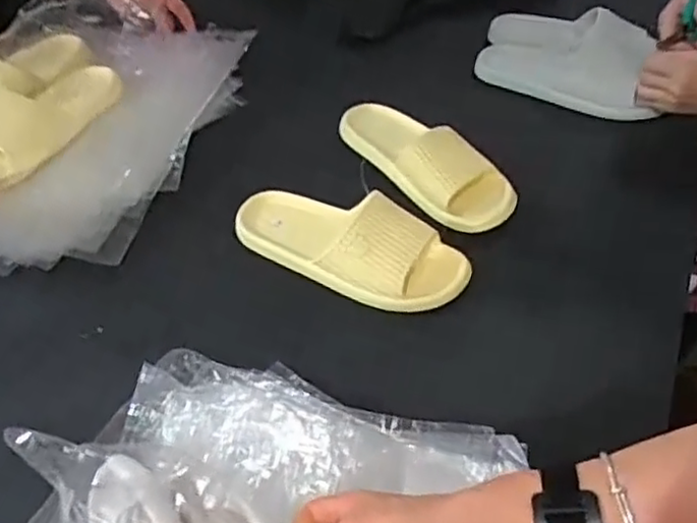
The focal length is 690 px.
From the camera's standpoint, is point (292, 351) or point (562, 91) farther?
point (562, 91)

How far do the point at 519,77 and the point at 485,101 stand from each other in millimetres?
61

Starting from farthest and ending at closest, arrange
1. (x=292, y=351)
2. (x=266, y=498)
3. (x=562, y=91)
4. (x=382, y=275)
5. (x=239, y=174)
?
(x=562, y=91)
(x=239, y=174)
(x=292, y=351)
(x=382, y=275)
(x=266, y=498)

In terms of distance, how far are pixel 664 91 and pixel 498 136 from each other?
24.0 centimetres

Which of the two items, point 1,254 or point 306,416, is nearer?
point 306,416

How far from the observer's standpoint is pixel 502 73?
1030 millimetres

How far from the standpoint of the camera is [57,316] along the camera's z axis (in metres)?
0.734

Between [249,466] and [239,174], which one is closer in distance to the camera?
[249,466]

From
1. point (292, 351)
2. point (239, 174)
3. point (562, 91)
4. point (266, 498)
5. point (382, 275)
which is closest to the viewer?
point (266, 498)

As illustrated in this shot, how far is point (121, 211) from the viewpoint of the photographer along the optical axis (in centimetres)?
79.0

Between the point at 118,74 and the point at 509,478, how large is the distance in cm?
81.3

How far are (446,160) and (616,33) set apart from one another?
0.394 metres

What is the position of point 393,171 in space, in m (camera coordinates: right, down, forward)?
(0.056, -0.113, 0.863)

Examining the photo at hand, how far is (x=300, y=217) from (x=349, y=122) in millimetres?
207

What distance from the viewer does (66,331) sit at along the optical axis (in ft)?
2.386

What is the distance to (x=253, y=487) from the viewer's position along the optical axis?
1.754 feet

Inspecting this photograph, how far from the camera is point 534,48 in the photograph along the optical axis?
101.6cm

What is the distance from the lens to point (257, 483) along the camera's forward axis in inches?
21.07

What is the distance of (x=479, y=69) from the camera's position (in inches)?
41.22

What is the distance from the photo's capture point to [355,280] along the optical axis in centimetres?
72.6

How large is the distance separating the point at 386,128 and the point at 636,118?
348mm

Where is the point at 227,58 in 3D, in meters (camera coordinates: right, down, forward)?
(-0.187, -0.314, 1.064)

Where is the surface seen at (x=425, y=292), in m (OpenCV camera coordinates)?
(0.080, 0.032, 0.718)
